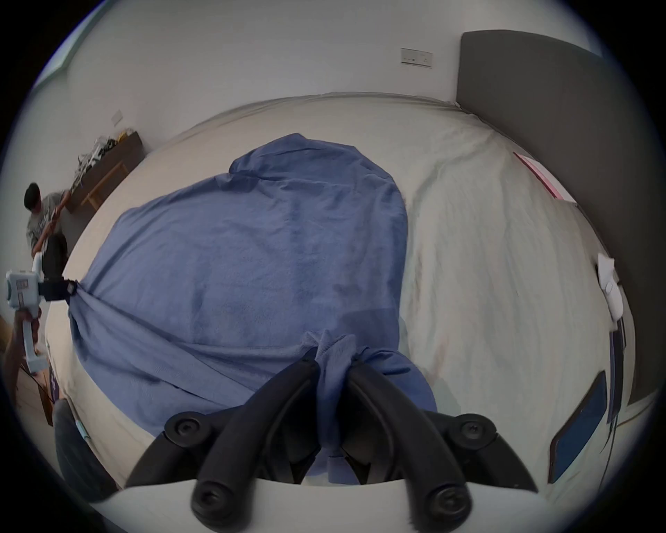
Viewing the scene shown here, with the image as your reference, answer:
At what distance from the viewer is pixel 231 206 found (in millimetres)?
238

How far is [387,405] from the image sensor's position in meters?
0.056

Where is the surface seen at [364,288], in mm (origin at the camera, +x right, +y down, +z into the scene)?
(25, 17, 155)

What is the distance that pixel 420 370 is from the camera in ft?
0.400

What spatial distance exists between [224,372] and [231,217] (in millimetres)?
181

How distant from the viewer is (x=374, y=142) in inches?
12.80

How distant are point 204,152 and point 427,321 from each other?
65.7 centimetres

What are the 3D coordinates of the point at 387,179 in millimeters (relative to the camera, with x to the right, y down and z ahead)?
(70, -112, 230)

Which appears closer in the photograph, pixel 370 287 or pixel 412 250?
pixel 370 287

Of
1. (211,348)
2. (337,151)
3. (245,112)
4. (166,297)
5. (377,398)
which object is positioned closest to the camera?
(377,398)

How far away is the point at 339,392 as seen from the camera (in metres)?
0.081

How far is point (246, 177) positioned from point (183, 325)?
0.214 meters

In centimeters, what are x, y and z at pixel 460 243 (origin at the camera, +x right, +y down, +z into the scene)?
(13.6, -2.5, 18.0)

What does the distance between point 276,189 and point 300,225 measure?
0.079 meters

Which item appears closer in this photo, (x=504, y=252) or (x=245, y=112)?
(x=504, y=252)

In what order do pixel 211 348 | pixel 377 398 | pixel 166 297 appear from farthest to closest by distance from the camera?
pixel 166 297 → pixel 211 348 → pixel 377 398

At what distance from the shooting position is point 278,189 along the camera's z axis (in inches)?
9.43

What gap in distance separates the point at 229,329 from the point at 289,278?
6.9 centimetres

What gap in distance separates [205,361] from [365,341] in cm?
13.6

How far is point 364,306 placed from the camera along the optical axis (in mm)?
146

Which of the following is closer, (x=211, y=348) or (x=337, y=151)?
(x=211, y=348)

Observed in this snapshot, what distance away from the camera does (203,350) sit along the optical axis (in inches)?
5.33

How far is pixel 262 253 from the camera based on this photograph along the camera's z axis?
0.188 meters
